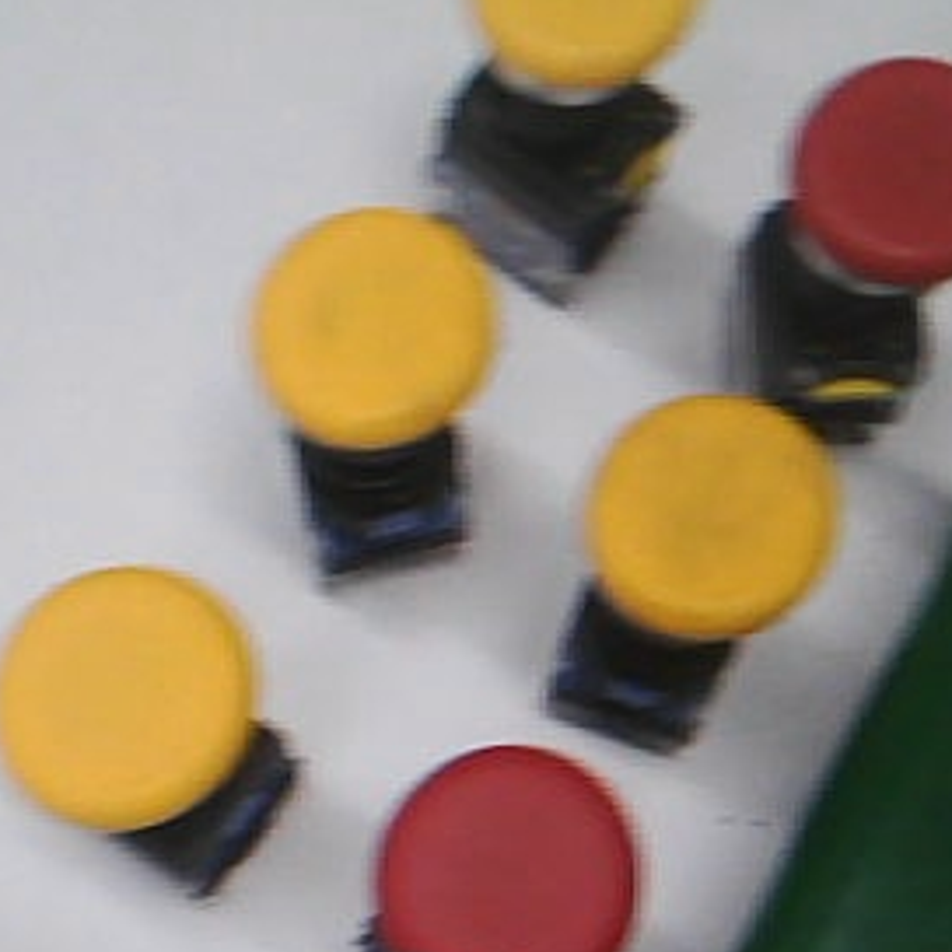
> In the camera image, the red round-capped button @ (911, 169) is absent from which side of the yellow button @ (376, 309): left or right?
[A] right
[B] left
[B]
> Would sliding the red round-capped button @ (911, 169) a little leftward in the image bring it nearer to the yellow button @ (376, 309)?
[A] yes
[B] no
[A]
